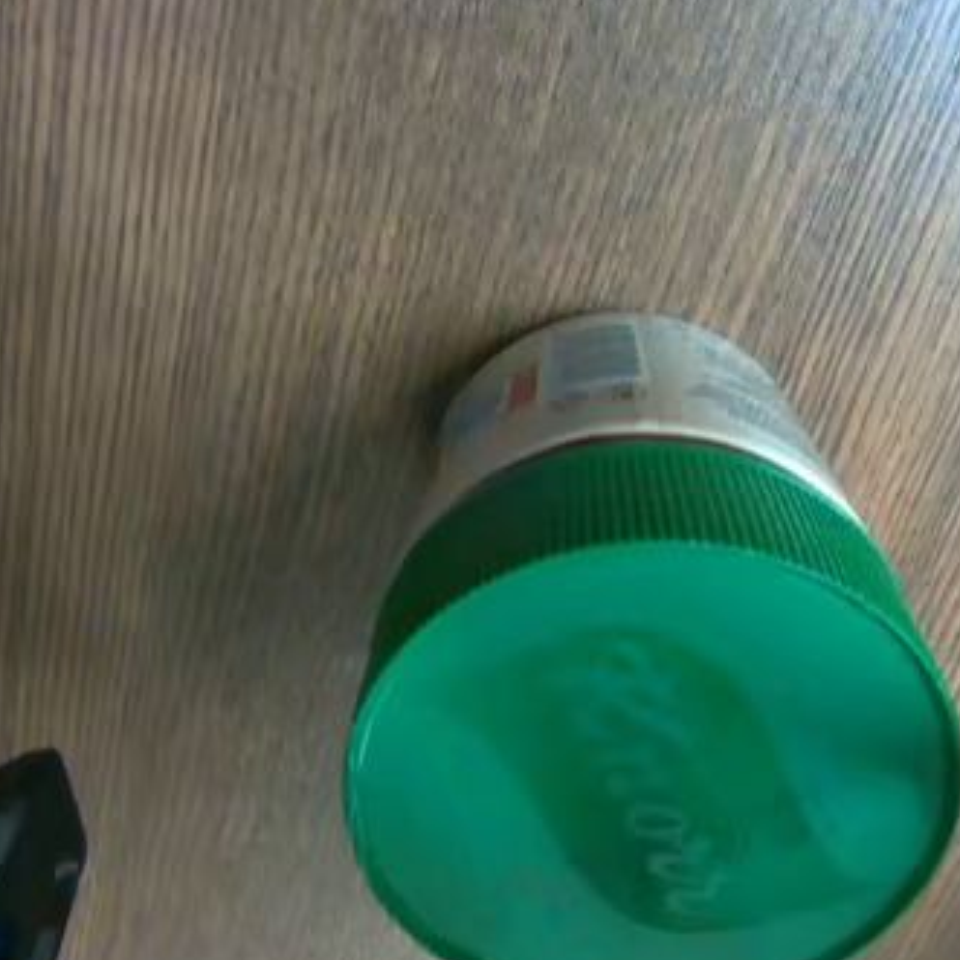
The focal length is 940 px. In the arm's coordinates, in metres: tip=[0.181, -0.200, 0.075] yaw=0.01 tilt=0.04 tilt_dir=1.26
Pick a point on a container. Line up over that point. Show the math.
Container: at (656, 764)
Spot straight below the gripper: (578, 777)
Gap right in the image ≈ 0.008 m
Gap up in the image ≈ 0.001 m
Image right, in the arm's axes = (cos(yaw), sin(yaw)) = (cos(0.01), sin(0.01)) = (1.000, 0.010)
Image up, in the arm's axes = (-sin(yaw), cos(yaw)) = (-0.010, 1.000)
Move = gap right · image right + gap up · image up = 0.008 · (1.000, 0.010) + 0.001 · (-0.010, 1.000) = (0.008, 0.001) m
New position = tip + move = (0.181, -0.200) + (0.008, 0.001) = (0.189, -0.199) m
Distance to move = √(0.008² + 0.001²) = 0.008 m
Lined up to begin with (within 0.02 m)? 0.008 < 0.02, so yes
